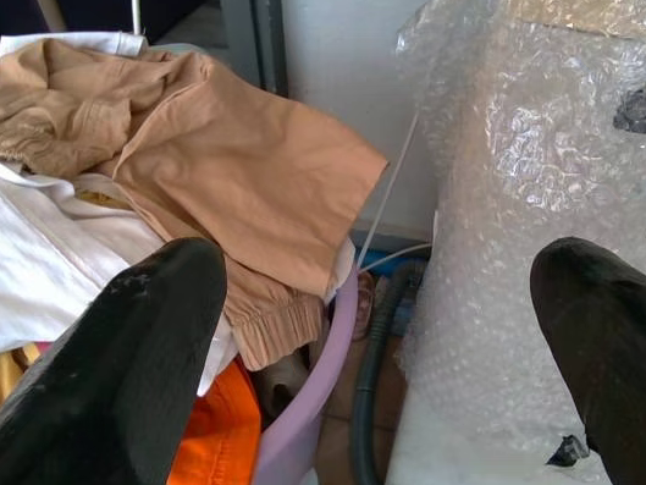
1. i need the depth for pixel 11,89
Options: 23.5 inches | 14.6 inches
14.6 inches
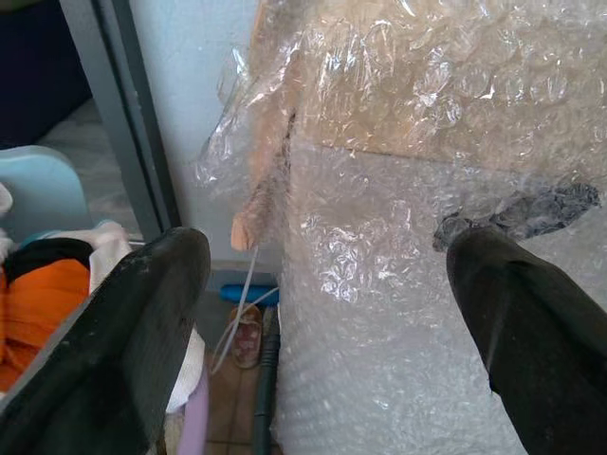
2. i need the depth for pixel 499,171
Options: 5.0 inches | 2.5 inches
5.0 inches
